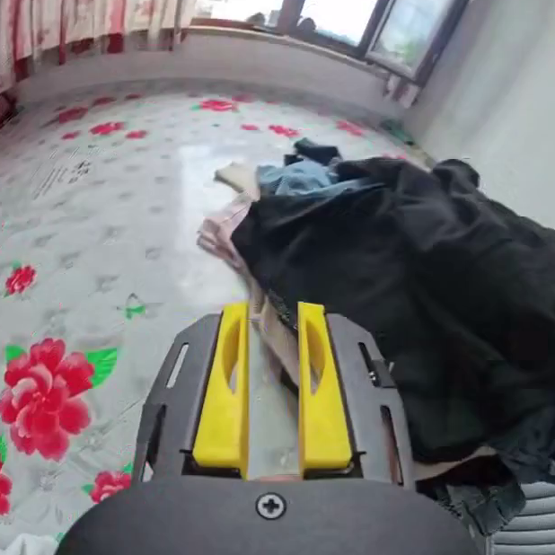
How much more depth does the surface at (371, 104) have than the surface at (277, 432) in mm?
1346 millimetres.
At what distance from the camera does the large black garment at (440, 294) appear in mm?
280 millimetres.
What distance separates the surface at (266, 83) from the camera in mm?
1498 millimetres.
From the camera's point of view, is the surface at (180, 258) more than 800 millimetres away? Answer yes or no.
No.
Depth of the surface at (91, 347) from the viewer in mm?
368 millimetres.
